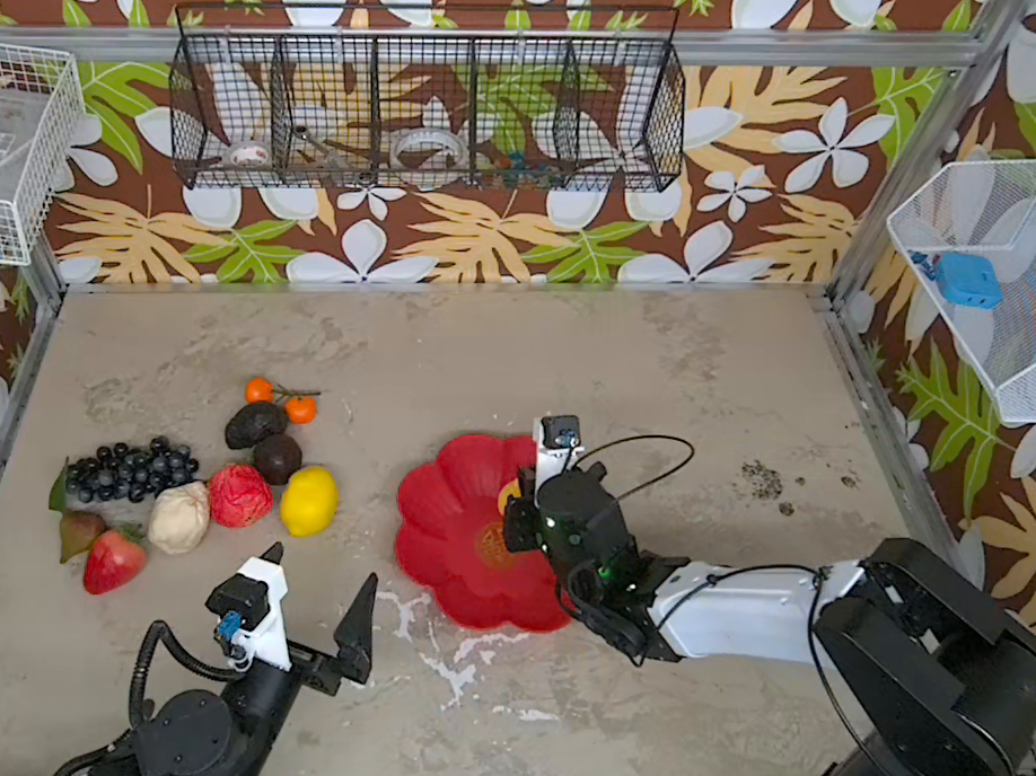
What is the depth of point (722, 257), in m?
1.23
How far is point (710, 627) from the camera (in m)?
0.62
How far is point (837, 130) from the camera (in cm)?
105.6
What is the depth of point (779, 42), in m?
0.96
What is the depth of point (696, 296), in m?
1.24
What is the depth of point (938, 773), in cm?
48.1
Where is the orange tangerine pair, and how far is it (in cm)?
(301, 406), 106.1 cm
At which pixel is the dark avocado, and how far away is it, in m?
(246, 424), 1.010 m
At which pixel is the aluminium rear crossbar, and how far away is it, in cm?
(12, 41), 92.8 cm
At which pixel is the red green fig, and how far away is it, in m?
(78, 529), 0.934 m
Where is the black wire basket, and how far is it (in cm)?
(594, 93), 98.1 cm
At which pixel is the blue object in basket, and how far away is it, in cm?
(964, 279), 87.4 cm
